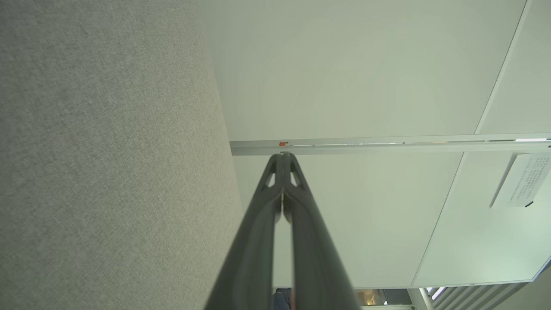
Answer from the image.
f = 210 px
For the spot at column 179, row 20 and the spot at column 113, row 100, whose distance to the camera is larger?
the spot at column 179, row 20
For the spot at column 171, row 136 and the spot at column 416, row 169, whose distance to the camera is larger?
the spot at column 416, row 169
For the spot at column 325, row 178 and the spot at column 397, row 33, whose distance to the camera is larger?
the spot at column 325, row 178
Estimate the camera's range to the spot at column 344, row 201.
~96.6 centimetres
